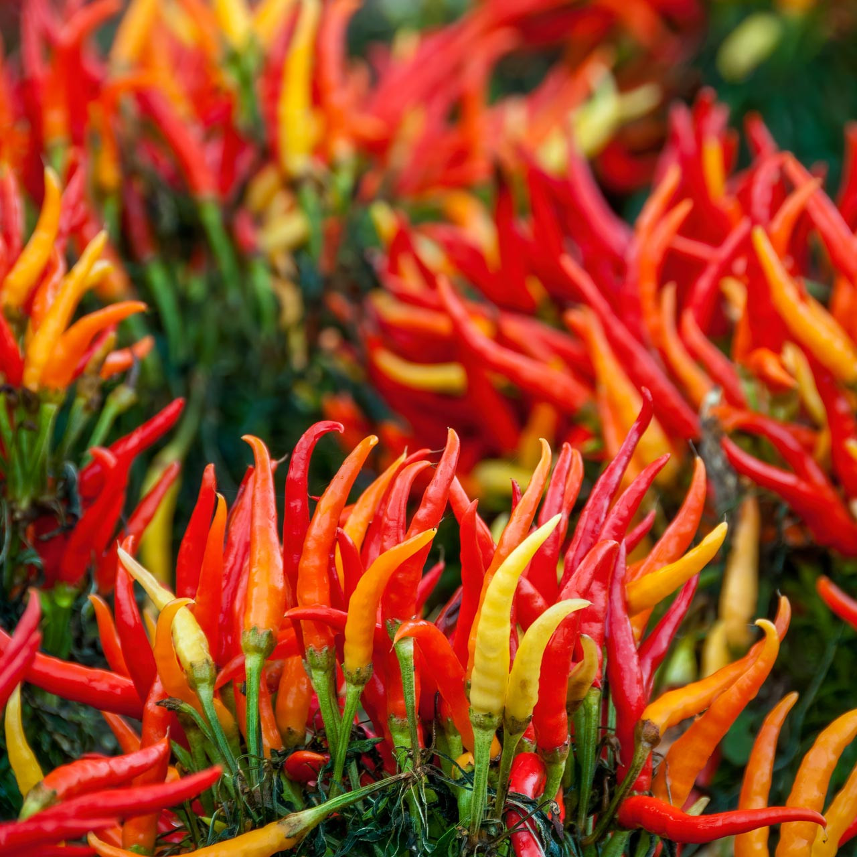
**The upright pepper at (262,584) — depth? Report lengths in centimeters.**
About 40.1 cm.

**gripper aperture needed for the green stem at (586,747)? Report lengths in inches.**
I'd say 0.2 in.

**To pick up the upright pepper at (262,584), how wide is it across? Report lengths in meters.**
Somewhere near 0.010 m.

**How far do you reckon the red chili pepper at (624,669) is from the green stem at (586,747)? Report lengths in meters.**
It's about 0.024 m.

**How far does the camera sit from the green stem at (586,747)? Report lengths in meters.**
Roughly 0.398 m.

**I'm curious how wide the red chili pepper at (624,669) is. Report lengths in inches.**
About 0.4 in, judging by the image.

